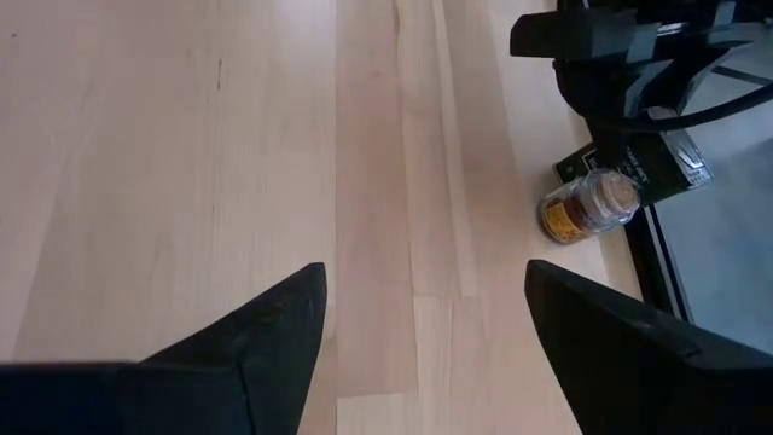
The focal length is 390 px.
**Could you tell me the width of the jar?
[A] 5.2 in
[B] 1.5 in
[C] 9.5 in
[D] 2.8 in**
B

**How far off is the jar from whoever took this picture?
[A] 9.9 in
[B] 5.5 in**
A

